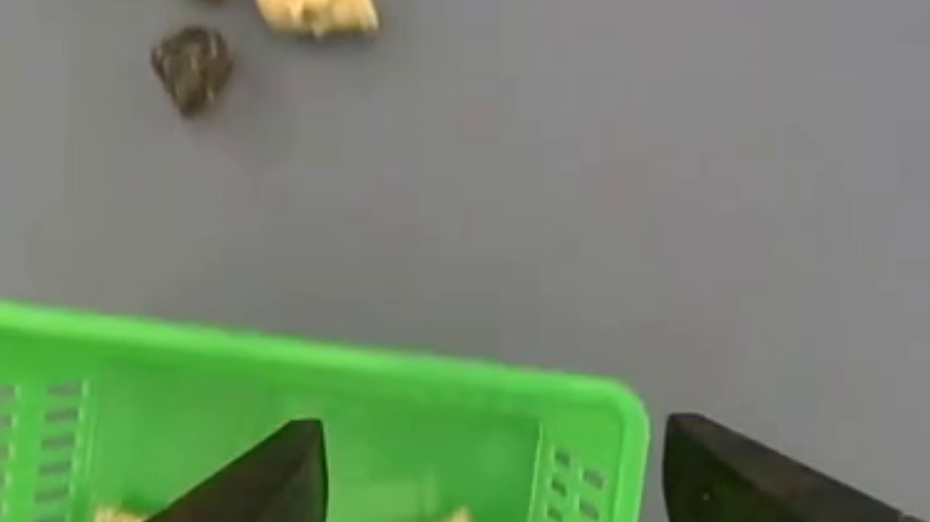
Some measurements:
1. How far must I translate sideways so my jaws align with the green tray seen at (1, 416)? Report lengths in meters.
left by 0.108
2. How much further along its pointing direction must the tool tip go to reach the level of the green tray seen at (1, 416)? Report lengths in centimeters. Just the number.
7.3
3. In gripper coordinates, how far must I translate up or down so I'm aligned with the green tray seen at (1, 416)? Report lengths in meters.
down by 0.030
